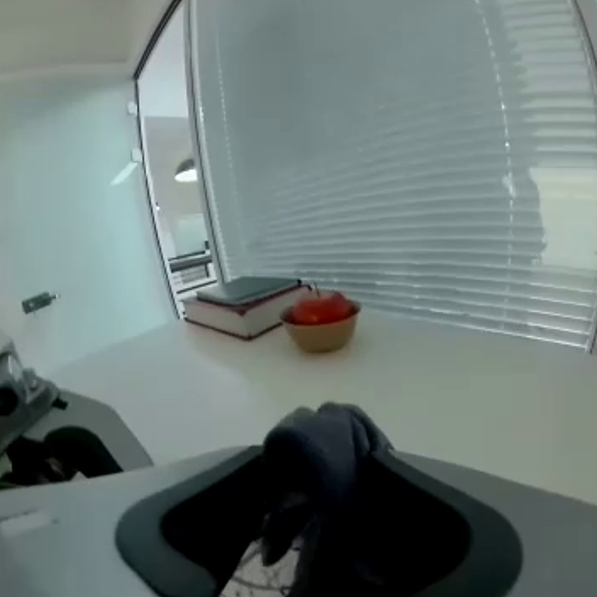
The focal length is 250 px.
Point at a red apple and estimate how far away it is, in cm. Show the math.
Pixel: (326, 307)
Endpoints: (290, 311), (352, 304)
Apparent span = √((352 - 290)² + (311 - 304)²) = 62 px
Physical span ≈ 8.4 cm
Distance from the camera = focal length × physical span / apparent span = 250 × 8.4 / 62 = 33.9 cm
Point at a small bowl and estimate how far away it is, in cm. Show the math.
Pixel: (311, 336)
Endpoints: (286, 332), (355, 327)
Apparent span = √((355 - 286)² + (332 - 327)²) = 69 px
Physical span ≈ 9.1 cm
Distance from the camera = focal length × physical span / apparent span = 250 × 9.1 / 69 = 33.0 cm
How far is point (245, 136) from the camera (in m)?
0.641
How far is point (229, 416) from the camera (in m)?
0.245
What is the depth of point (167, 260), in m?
1.601
